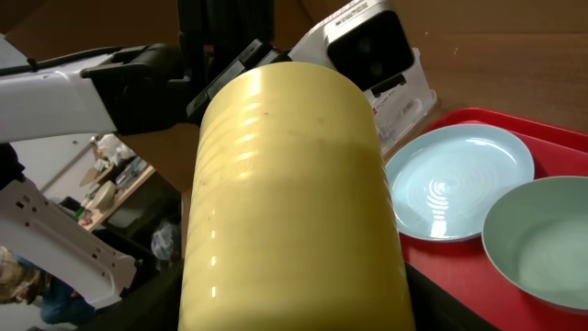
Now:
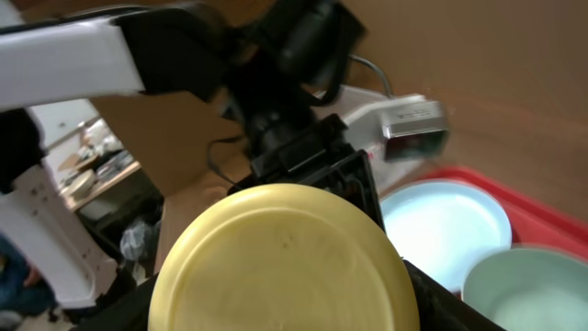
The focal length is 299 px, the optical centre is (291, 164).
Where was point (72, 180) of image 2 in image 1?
[94, 193]
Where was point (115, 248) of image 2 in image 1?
[146, 251]
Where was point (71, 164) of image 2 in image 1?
[90, 178]
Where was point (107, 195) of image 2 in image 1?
[130, 202]
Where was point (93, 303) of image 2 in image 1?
[119, 299]
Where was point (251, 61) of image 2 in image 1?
moved
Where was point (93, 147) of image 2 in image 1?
[107, 159]
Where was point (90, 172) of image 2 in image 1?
[110, 183]
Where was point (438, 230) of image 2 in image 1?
[455, 175]
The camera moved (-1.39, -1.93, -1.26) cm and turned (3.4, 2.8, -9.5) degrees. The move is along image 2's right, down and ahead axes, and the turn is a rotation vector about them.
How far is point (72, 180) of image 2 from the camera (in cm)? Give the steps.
In image 1: (94, 193)
Lens distortion: small
With the camera's turn undone = (94, 193) rotated by (-3.4, -2.8, 9.5) degrees = (68, 177)
Parallax in x = 68 - 72 = -4 px, too small to triangulate
Depth: about 200.1 cm
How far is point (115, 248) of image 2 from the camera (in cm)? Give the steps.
In image 1: (146, 251)
Lens distortion: small
With the camera's turn undone = (146, 251) rotated by (-3.4, -2.8, 9.5) degrees = (110, 245)
Parallax in x = 110 - 115 = -5 px, too small to triangulate
Depth: about 222.5 cm
